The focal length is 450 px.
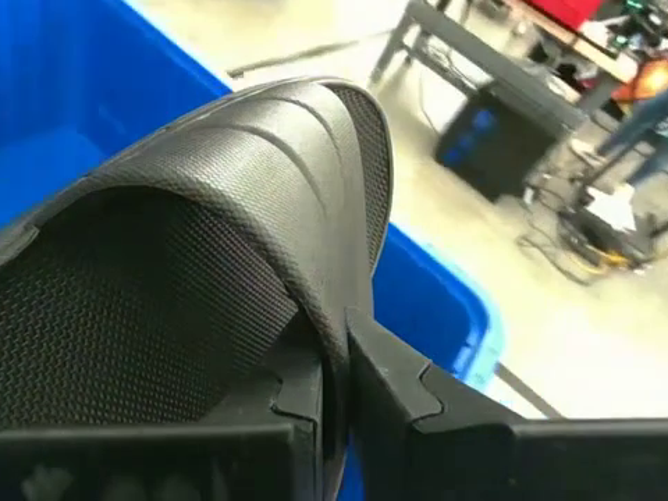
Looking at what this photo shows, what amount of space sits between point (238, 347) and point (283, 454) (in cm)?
12.2

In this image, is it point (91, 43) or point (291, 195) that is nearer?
point (291, 195)

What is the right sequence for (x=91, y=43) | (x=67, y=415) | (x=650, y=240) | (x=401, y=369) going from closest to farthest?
1. (x=401, y=369)
2. (x=67, y=415)
3. (x=91, y=43)
4. (x=650, y=240)

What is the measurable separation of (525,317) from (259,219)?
2271 mm

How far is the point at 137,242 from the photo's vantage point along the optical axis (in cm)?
12.6

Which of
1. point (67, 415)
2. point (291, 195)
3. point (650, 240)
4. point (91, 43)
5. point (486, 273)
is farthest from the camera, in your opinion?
point (650, 240)

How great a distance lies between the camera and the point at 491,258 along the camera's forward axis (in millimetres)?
2340

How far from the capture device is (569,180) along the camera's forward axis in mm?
3209

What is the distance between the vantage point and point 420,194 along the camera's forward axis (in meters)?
2.431

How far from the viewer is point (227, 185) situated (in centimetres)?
8.0

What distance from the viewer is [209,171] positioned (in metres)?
0.081

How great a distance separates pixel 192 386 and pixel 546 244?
276.3cm

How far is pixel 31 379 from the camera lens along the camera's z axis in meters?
0.112

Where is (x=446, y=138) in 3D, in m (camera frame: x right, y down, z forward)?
(0.644, -0.651, 2.683)

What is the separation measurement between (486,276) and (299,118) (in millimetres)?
2234

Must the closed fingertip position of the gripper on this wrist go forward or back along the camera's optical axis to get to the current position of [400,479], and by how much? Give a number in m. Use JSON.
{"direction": "back", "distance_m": 0.045}

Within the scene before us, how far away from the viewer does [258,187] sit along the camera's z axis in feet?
0.284

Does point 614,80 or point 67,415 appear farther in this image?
point 614,80

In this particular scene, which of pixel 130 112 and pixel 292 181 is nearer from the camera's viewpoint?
pixel 292 181

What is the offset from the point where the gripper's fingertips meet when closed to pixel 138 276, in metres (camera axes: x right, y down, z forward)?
(-0.060, -0.010, 0.021)

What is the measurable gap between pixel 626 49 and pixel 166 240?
311.4cm

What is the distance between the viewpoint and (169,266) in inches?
5.37

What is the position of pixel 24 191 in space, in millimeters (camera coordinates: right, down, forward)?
(-353, -67, 485)

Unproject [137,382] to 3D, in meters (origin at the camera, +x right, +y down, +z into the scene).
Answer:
(-0.059, 0.040, 0.132)

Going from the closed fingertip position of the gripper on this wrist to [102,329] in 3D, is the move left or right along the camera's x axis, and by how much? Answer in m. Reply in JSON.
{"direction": "left", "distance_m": 0.068}

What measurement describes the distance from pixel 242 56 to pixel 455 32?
4.081 feet

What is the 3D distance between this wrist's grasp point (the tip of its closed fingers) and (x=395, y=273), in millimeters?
302
